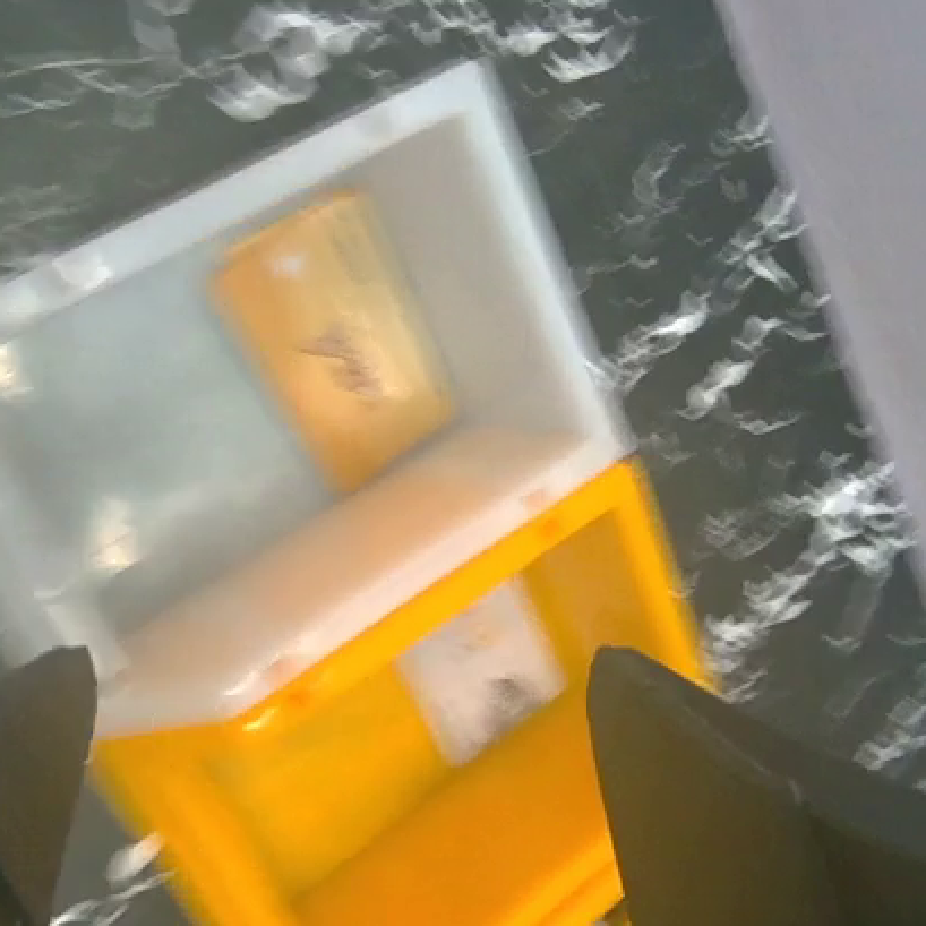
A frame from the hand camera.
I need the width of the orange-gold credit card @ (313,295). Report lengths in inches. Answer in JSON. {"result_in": 2.2}
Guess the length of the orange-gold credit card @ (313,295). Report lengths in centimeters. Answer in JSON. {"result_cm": 8.9}
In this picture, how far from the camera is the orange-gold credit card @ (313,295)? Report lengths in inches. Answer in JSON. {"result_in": 12.7}
